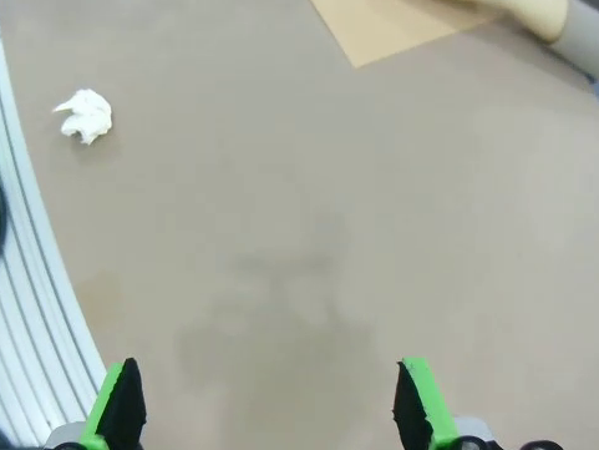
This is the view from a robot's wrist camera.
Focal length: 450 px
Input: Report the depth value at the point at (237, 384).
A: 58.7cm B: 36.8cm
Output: B: 36.8cm
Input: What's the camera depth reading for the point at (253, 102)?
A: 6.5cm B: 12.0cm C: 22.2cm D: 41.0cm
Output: D: 41.0cm
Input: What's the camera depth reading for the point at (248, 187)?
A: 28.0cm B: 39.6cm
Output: B: 39.6cm
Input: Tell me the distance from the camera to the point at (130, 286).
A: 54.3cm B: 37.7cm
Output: B: 37.7cm
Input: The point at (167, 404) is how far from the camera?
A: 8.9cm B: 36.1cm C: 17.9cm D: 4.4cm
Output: B: 36.1cm
